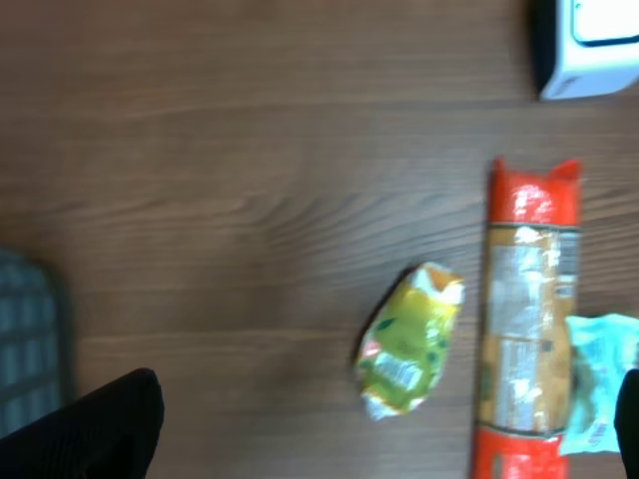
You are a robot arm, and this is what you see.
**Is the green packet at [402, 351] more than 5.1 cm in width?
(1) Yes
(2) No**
1

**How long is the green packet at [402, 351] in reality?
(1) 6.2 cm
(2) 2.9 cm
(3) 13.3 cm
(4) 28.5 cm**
3

